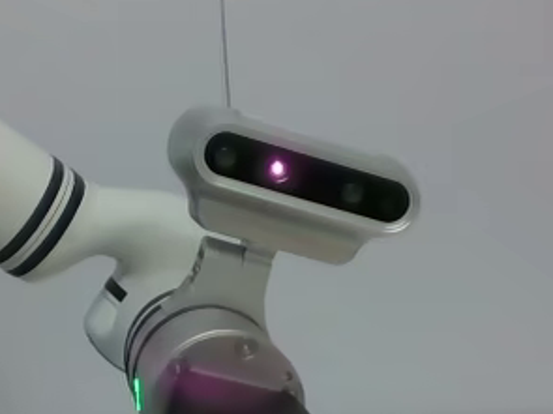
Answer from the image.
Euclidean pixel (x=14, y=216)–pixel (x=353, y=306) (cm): 43.4
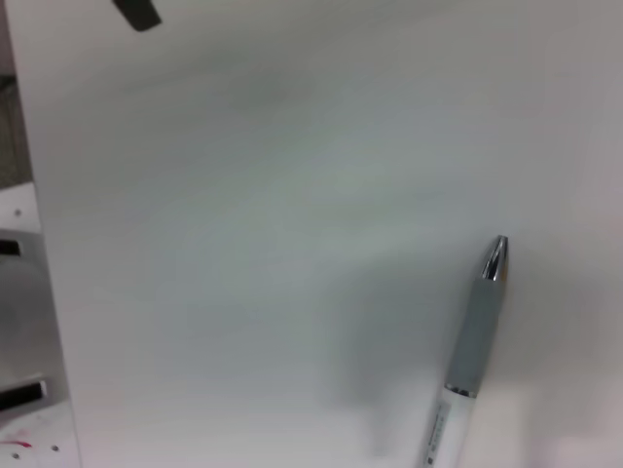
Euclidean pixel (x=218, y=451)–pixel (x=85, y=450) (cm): 5.4
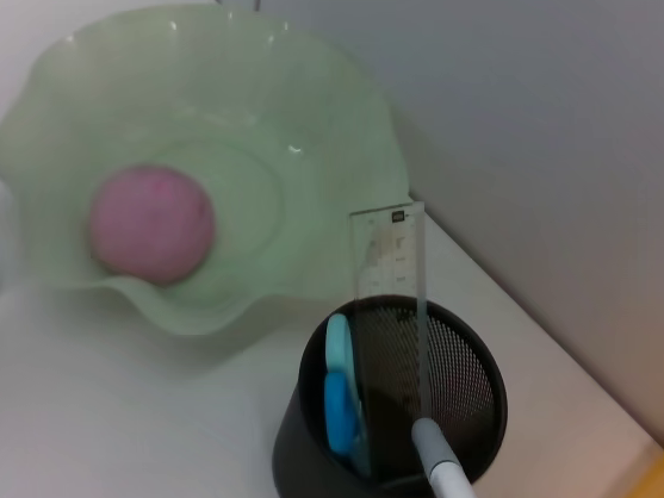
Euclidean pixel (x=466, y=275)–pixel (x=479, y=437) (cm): 16.4
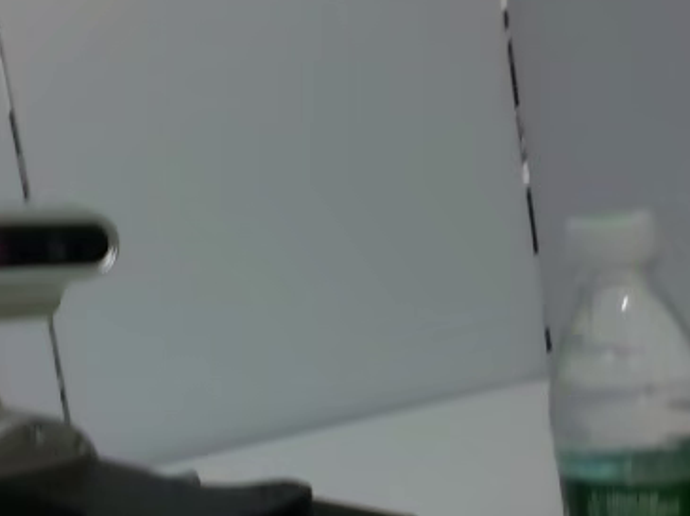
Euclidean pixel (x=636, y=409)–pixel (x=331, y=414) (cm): 50.4
